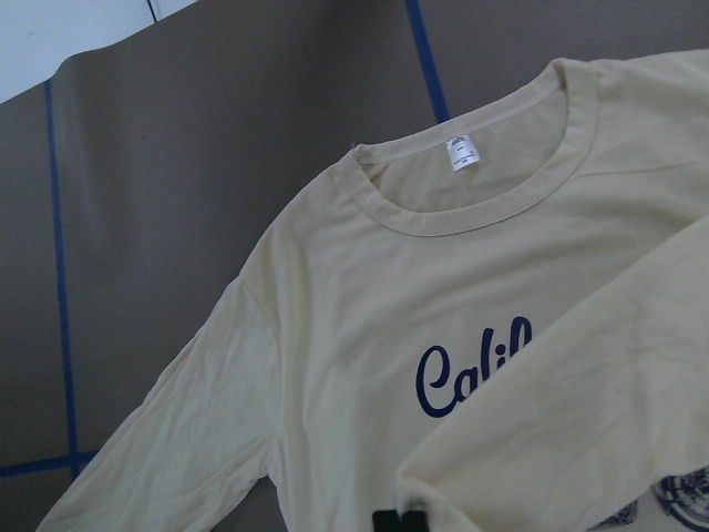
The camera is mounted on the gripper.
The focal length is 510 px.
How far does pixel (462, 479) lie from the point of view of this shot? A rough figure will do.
204 millimetres
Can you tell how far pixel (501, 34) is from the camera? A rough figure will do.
381 millimetres
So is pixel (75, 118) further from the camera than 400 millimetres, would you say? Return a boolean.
true
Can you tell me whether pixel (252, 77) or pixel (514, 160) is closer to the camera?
pixel (514, 160)
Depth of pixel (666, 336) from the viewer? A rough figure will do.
238 millimetres
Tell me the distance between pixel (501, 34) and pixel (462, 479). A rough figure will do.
319 millimetres
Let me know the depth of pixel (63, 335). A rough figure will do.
494 millimetres
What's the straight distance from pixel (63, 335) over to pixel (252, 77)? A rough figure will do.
305 millimetres
